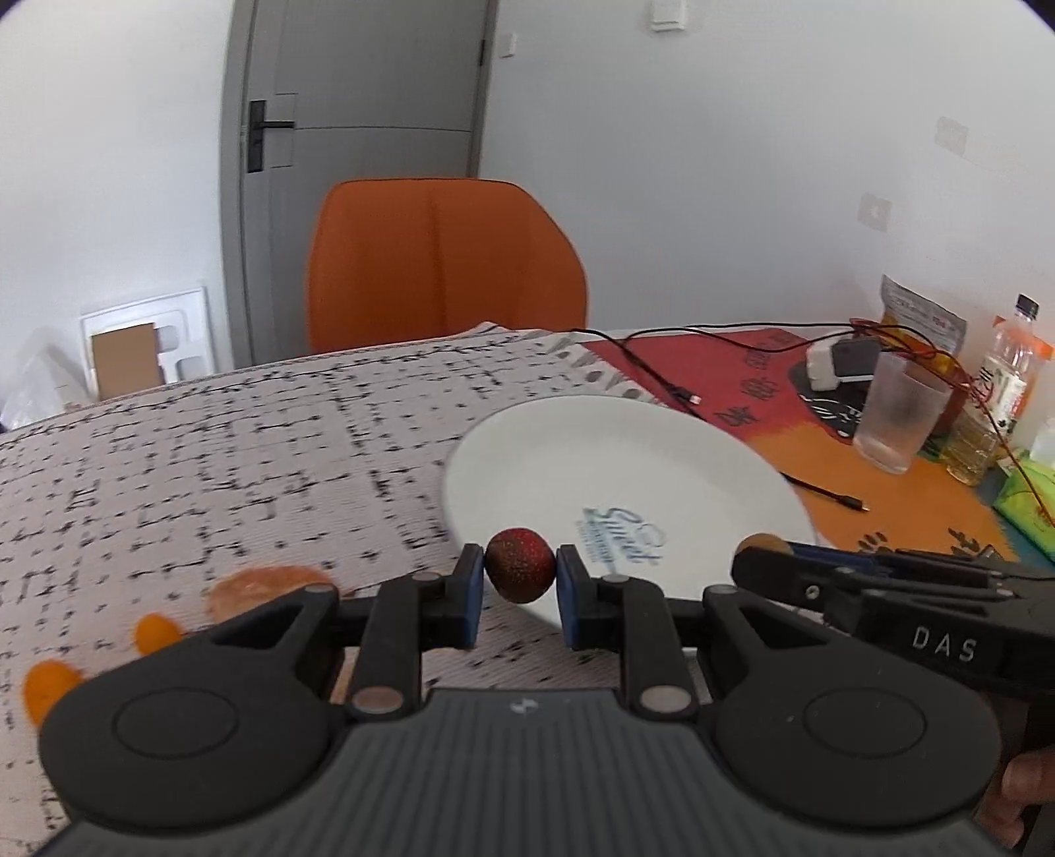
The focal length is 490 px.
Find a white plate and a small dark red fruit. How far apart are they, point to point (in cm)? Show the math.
White plate: pixel (660, 462), depth ≈ 31.8 cm
Small dark red fruit: pixel (519, 564), depth ≈ 14.2 cm
Gap across the image ≈ 9.4 cm
Depth gap = 31.8 - 14.2 = 17.6 cm
Straight-line distance = √(gap across the image² + depth gap²) = √(9.4² + 17.6²) = 20.0 cm
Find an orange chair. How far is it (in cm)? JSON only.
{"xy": [446, 264], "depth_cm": 74.4}
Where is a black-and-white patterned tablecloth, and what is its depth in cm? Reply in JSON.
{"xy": [231, 449], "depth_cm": 29.4}
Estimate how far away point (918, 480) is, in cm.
38.1
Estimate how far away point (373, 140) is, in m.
1.309
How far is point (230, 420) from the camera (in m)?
0.326
